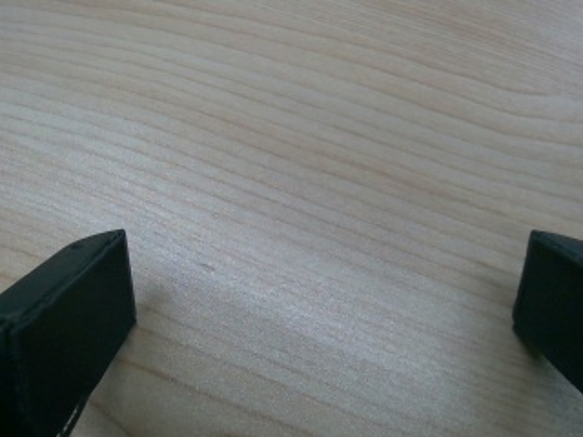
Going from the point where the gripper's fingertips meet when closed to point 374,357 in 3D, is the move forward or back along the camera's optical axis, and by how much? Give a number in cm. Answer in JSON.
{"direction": "back", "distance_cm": 2.0}

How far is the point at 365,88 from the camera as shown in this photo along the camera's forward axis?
0.425 feet

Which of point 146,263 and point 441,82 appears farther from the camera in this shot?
point 441,82

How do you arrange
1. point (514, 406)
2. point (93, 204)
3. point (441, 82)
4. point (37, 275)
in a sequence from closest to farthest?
point (37, 275)
point (514, 406)
point (93, 204)
point (441, 82)

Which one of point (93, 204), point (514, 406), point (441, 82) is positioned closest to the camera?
point (514, 406)

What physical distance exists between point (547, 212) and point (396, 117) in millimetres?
50

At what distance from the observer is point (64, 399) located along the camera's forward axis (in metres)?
0.06

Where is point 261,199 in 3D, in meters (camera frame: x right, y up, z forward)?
(-0.008, 0.005, 0.111)

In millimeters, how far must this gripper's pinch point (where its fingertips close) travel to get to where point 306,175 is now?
19

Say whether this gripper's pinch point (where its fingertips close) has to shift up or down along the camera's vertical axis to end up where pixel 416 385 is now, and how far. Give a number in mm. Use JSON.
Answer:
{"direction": "down", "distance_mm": 31}

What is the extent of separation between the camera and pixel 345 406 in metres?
0.09

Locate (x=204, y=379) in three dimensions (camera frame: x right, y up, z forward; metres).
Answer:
(-0.020, -0.037, 0.090)

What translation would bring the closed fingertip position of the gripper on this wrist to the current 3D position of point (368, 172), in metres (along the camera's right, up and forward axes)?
(0.015, 0.020, 0.003)

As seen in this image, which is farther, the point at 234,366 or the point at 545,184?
the point at 545,184

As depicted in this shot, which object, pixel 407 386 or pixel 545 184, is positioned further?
pixel 545 184

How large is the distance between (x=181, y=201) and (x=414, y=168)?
0.07 m

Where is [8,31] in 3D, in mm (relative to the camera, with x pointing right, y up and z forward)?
(-103, 68, 142)

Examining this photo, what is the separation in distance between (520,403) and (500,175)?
0.06 metres

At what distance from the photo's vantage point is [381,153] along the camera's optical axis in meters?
0.12

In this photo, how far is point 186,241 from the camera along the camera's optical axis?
105 mm

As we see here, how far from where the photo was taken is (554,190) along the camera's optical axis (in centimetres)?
11.3

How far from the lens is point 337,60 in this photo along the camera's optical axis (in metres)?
0.14

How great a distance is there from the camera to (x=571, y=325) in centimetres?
7.0

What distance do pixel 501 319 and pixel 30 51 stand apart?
6.70 inches

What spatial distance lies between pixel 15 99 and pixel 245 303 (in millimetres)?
103

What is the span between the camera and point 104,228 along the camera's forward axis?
0.350ft

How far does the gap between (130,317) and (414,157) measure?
88mm
